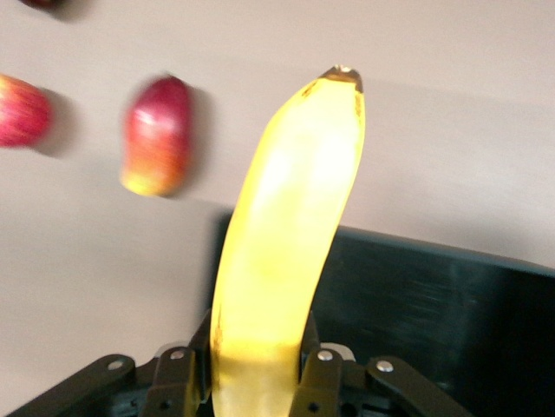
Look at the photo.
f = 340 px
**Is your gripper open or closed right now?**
My gripper is closed around a banana.

**What distance separates point (x=31, y=254) from the camera? Roughly is fine.**
around 40 cm

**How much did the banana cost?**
I can't tell the banana's price from the photo.

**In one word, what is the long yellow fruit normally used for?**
Eating

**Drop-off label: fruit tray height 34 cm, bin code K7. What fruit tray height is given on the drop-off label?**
The label gives a fruit tray height of 34 cm.

**What's the camera depth reading for point (x=379, y=349)? Roughly is fine.**
around 36 cm

**Check whether the mango at (x=156, y=135) lies at a greater depth than point (x=84, y=218). (Y/N)**
N

